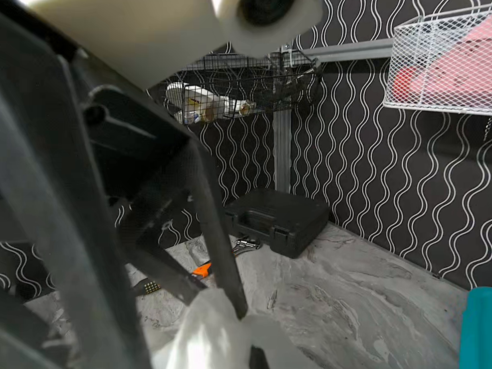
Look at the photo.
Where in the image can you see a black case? (279, 223)
